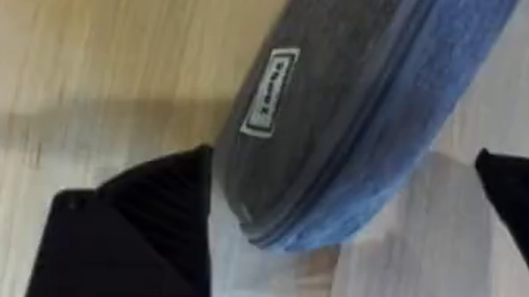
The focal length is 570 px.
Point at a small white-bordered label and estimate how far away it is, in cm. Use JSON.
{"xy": [269, 96], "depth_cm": 22.9}
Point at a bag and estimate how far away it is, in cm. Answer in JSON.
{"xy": [406, 35], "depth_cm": 19.8}
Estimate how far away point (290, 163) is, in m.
0.210
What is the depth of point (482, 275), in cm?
26.8
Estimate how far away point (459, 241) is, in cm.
26.9
